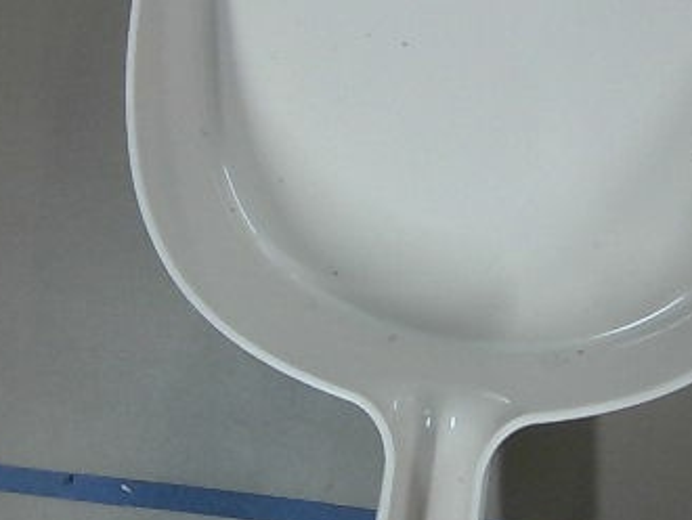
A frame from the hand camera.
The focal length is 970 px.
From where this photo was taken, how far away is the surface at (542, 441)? 33.4 centimeters
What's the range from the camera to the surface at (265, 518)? 35.6 centimeters
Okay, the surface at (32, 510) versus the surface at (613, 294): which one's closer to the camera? The surface at (613, 294)
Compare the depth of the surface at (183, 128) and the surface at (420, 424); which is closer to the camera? The surface at (420, 424)
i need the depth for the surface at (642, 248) 32.2 centimeters
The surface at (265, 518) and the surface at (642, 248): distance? 16.5 centimeters
